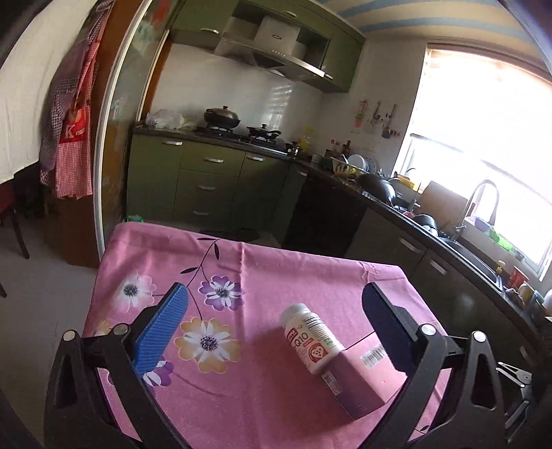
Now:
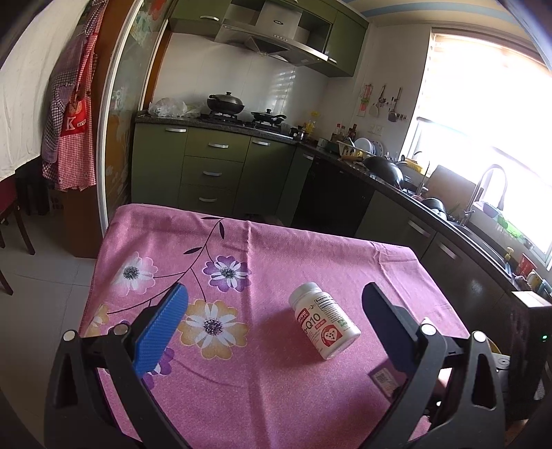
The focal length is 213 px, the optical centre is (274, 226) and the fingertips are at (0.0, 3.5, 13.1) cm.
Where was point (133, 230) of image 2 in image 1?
[131, 247]
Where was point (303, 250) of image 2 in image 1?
[293, 270]
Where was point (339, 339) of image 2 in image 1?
[325, 356]
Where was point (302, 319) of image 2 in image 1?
[291, 337]
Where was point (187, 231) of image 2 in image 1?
[184, 251]
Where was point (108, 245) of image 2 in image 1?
[107, 262]
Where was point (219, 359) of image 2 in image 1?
[215, 373]
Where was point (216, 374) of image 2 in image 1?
[212, 386]
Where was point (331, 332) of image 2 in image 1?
[318, 349]
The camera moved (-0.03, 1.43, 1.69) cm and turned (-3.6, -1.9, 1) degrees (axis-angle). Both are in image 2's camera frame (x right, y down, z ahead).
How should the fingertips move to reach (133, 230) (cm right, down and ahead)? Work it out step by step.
Same point in image 1: (131, 247)
Lens distortion: too large to triangulate
Estimated depth ~ 26.9 cm
Right of the camera ~ -21.1 cm
Down from the camera ~ 0.6 cm
From the fingertips = (right, down, depth) - fingertips = (-21.1, 0.6, 26.9) - (0.0, 3.5, 13.1) = (-21.1, -2.9, 13.8) cm
Would closing now pinch that exact spot? no
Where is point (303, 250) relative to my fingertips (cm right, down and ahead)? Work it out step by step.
Same point in image 1: (293, 270)
Lens distortion: small
Corrected for the turn = (293, 270) rotated by (3.6, 1.9, -1) degrees = (301, 256)
Parallax in y = 256 - 250 = 6 px, too small to triangulate
Estimated depth ~ 34.4 cm
Right of the camera = (x - centre x) * depth / focal length = (303 - 274) * 34.4 / 213 = 4.7 cm
Down from the camera = (y - centre y) * depth / focal length = (250 - 226) * 34.4 / 213 = 3.9 cm
From the fingertips = (right, down, depth) - fingertips = (4.7, 3.9, 34.4) - (0.0, 3.5, 13.1) = (4.7, 0.4, 21.3) cm
Would closing now pinch that exact spot? no
